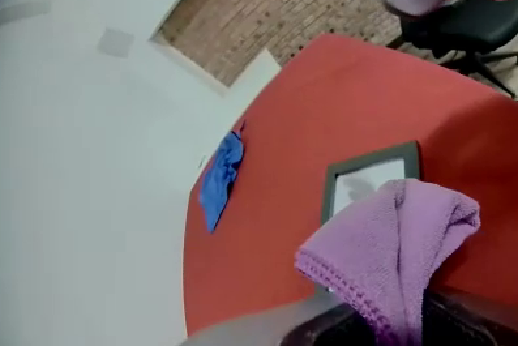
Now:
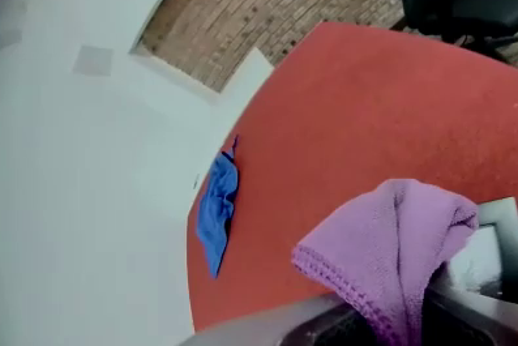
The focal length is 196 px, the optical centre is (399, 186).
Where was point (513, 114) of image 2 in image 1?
[432, 98]
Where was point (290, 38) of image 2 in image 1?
[298, 43]
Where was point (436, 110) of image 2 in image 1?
[385, 98]
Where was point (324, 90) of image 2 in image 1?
[317, 87]
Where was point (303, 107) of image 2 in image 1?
[300, 99]
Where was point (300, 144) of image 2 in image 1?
[294, 125]
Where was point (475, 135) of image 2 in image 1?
[405, 112]
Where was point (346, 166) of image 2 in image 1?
[323, 137]
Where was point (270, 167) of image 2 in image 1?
[270, 143]
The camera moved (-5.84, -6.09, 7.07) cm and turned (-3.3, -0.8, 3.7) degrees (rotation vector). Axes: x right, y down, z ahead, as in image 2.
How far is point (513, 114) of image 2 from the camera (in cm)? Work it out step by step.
In image 1: (432, 98)
Lens distortion: too large to triangulate
Depth: about 14.4 cm
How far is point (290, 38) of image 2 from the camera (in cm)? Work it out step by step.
In image 1: (298, 43)
Lens distortion: too large to triangulate
Depth: about 107.9 cm
